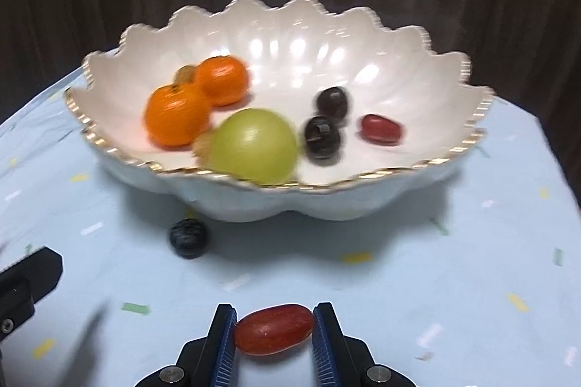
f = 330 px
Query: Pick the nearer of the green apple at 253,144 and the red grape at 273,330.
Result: the red grape
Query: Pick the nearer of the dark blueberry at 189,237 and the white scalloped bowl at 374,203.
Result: the white scalloped bowl
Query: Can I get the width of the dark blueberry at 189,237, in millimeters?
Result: 21 millimeters
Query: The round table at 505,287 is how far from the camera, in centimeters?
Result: 14.8 centimeters
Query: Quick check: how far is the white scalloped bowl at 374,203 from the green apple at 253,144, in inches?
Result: 2.5 inches
